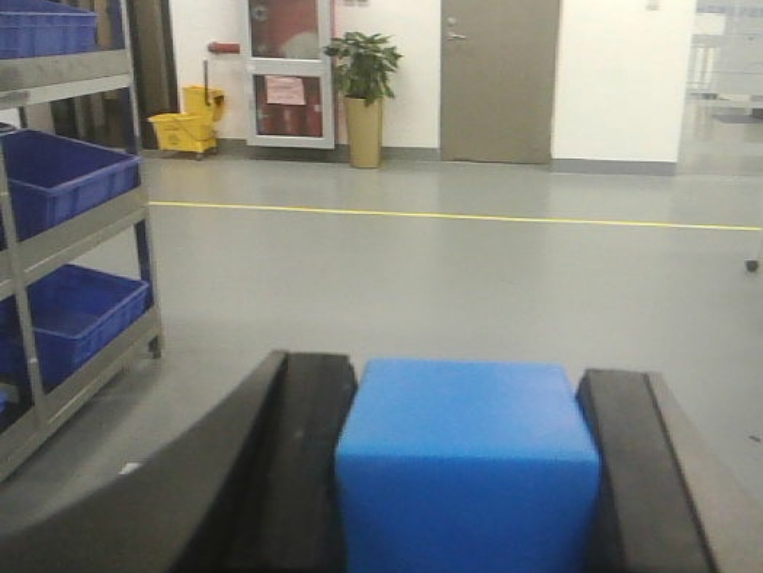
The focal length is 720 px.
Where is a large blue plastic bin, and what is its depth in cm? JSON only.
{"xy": [37, 28], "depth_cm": 166.9}
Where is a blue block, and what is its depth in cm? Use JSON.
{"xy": [470, 466], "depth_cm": 8.6}
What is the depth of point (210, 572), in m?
0.07
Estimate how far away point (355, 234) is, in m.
3.65
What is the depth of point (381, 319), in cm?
267.2
